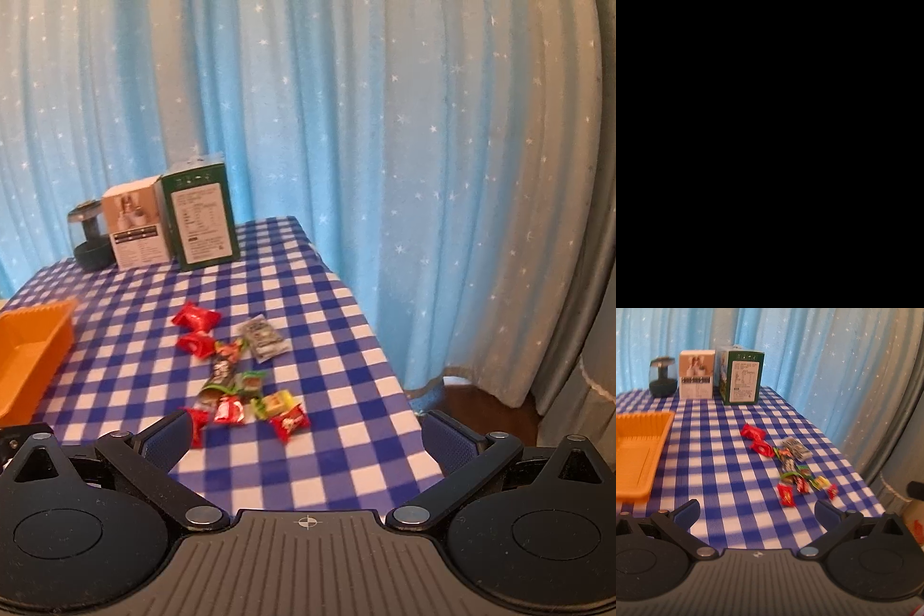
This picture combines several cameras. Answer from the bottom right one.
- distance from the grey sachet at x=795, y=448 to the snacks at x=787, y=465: 7.4 cm
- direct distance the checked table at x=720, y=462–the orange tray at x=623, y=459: 24.4 cm
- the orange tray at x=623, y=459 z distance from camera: 31.5 cm
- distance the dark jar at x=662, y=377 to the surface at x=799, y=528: 71.6 cm
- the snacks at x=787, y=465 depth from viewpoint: 38.7 cm
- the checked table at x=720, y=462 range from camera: 38.5 cm
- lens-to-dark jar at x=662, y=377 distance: 55.9 cm
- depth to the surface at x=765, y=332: 67.8 cm
